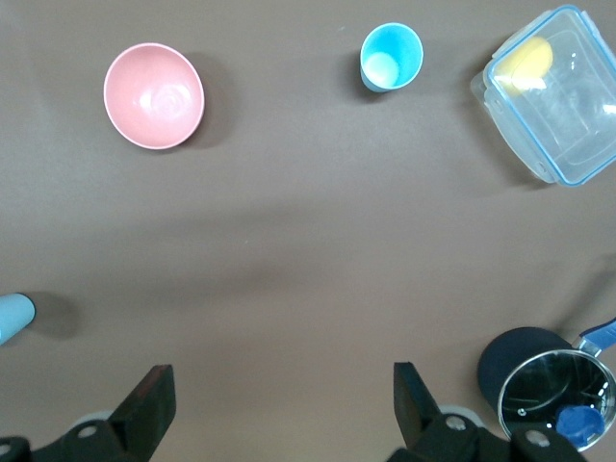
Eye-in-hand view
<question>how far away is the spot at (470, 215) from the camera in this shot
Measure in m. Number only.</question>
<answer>0.568</answer>
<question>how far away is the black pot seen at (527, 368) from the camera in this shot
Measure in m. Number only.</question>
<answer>0.560</answer>
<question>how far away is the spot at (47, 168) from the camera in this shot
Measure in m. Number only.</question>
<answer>0.568</answer>
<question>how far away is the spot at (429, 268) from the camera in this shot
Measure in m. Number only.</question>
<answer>0.584</answer>
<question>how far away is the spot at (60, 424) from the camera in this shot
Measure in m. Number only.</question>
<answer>0.650</answer>
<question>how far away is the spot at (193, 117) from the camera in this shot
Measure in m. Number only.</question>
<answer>0.524</answer>
